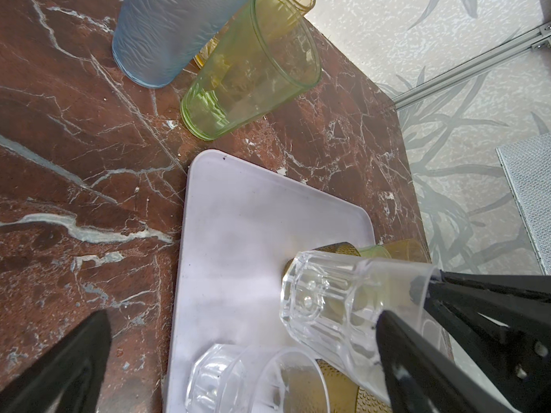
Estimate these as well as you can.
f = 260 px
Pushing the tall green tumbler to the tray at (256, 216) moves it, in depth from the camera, farther
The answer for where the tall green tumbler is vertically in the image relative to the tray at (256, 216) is up.
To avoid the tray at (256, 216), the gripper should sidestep left.
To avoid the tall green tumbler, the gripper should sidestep left.
